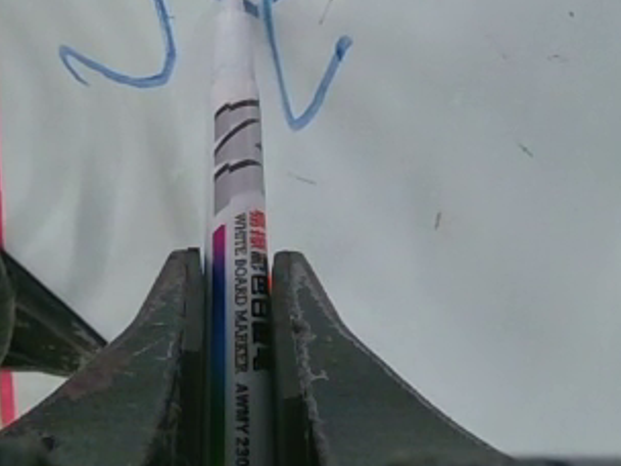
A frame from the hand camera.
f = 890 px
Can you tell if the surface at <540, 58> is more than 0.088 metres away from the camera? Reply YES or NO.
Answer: YES
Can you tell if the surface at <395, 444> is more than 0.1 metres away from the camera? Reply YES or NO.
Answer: NO
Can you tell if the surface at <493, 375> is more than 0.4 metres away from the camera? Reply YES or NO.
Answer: NO
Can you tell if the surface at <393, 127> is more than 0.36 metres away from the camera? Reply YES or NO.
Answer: NO
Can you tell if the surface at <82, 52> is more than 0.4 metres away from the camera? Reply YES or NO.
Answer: NO
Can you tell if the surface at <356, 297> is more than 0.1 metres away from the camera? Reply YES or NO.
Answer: YES
